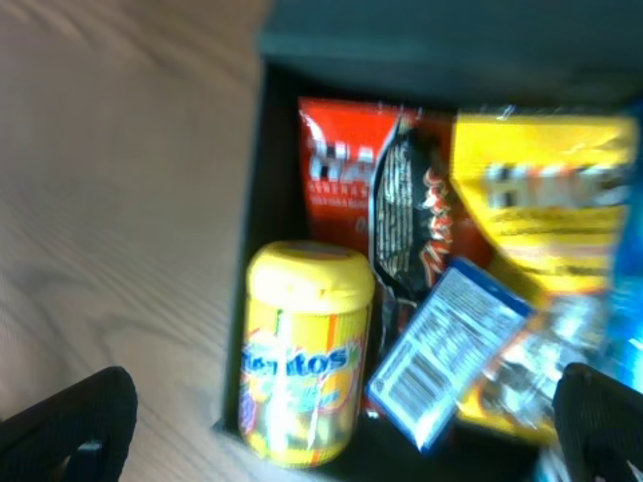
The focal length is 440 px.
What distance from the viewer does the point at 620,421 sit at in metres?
0.070

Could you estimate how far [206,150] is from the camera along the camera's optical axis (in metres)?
0.297

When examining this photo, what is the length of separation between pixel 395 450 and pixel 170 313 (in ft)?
0.639

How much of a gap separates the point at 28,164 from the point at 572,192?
0.408 meters

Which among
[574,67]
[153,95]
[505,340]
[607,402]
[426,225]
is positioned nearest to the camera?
[607,402]

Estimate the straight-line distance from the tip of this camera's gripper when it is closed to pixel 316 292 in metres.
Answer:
0.083

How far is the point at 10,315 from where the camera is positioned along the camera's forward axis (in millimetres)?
413

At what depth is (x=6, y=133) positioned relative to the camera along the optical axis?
0.385 metres

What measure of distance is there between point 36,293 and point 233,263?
21.5 cm

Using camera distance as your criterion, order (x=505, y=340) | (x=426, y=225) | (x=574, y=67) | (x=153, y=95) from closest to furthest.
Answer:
(x=574, y=67) → (x=505, y=340) → (x=426, y=225) → (x=153, y=95)

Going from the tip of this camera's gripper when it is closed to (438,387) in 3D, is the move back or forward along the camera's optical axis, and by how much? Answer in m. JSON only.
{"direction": "forward", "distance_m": 0.084}

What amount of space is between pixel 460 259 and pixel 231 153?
0.561 ft

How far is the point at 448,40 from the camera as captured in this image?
5.89 inches

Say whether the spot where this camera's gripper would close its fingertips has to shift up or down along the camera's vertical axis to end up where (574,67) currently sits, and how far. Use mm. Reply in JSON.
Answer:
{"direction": "up", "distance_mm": 90}

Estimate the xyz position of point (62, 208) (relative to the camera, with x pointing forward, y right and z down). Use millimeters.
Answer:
(365, -212, -27)

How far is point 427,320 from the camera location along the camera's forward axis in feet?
0.614

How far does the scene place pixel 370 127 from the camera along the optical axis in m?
0.208

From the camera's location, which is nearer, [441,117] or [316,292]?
[316,292]

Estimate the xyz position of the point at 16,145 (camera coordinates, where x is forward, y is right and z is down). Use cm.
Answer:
(38.1, -26.0, -8.2)

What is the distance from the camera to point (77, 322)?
37.4 centimetres

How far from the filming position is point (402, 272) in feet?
0.639

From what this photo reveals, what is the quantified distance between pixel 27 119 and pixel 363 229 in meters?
0.326

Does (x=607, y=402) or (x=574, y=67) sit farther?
(x=574, y=67)

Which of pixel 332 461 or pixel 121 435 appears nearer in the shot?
pixel 121 435

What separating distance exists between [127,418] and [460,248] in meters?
0.146

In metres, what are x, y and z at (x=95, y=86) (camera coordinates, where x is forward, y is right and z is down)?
(0.334, -0.170, -0.117)

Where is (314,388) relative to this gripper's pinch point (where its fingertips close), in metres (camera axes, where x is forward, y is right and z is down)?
(0.088, -0.007, 0.028)
